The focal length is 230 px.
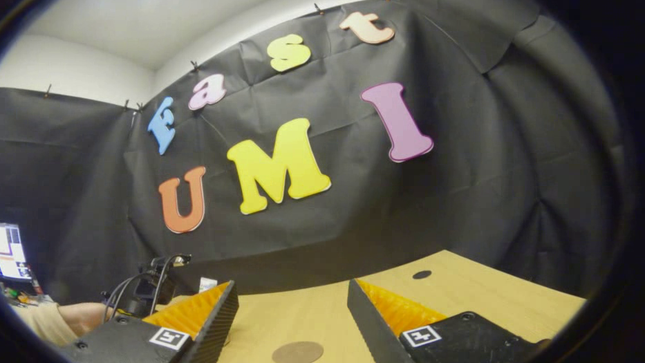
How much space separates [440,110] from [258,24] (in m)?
2.128

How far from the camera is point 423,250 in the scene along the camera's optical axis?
2.094ft

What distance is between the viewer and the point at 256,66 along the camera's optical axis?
0.951 metres

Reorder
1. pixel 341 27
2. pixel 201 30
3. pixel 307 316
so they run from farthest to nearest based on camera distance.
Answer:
1. pixel 201 30
2. pixel 341 27
3. pixel 307 316

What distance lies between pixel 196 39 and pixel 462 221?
3.258 m

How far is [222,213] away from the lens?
810 millimetres

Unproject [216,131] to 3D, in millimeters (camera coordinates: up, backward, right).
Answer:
(270, -924, -485)

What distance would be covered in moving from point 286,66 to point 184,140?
668 mm

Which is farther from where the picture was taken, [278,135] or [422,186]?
[278,135]

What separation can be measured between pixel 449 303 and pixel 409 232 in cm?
32.6

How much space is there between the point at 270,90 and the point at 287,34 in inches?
17.70

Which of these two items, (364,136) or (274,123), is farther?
(274,123)

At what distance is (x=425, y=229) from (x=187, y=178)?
39.62 inches

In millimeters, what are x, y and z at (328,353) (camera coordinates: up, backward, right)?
(-351, -286, 25)

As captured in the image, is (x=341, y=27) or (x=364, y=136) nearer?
(x=364, y=136)

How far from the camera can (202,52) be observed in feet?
5.961

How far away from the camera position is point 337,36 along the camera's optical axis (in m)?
0.849

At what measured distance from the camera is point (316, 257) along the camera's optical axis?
2.264 feet

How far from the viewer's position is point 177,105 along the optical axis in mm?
1067

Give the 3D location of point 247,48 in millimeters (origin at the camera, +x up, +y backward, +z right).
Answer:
(861, -999, -395)

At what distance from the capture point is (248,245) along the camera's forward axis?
0.741 metres

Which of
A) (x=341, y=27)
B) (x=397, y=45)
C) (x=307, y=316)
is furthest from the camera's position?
(x=341, y=27)

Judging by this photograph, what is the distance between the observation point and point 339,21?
0.861 meters
